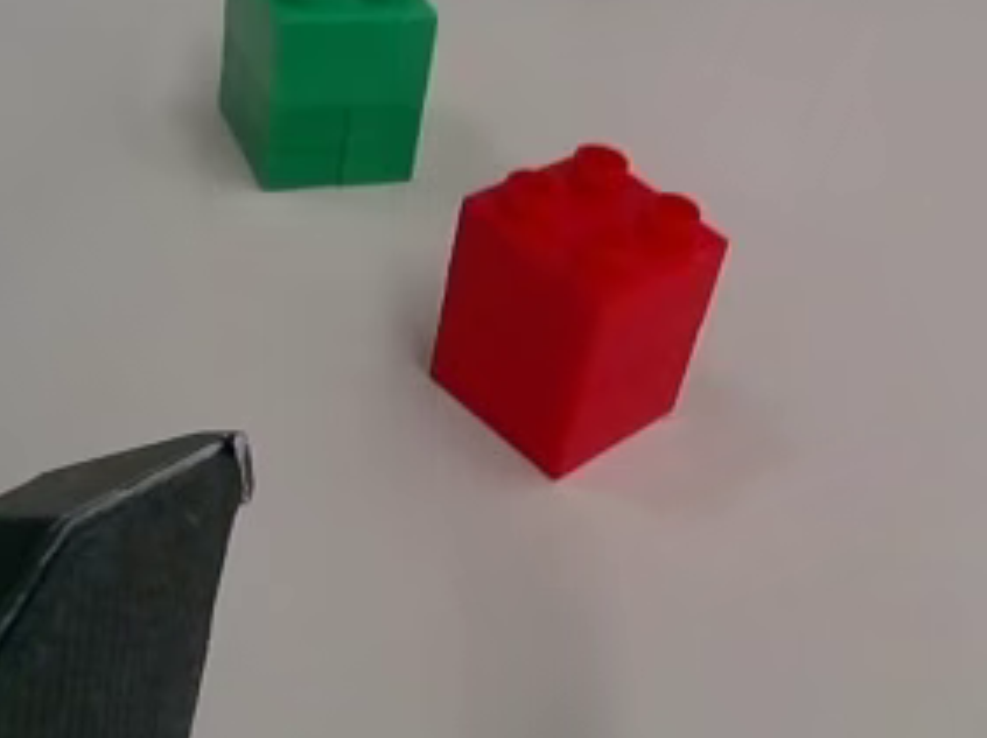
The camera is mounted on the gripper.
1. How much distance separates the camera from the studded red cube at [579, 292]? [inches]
Estimated at 8.1 in.
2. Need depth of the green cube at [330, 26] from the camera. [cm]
Estimated at 24.8 cm.
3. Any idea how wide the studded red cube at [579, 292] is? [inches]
Approximately 1.6 in.
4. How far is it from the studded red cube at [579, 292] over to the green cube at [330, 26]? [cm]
roughly 8.1 cm
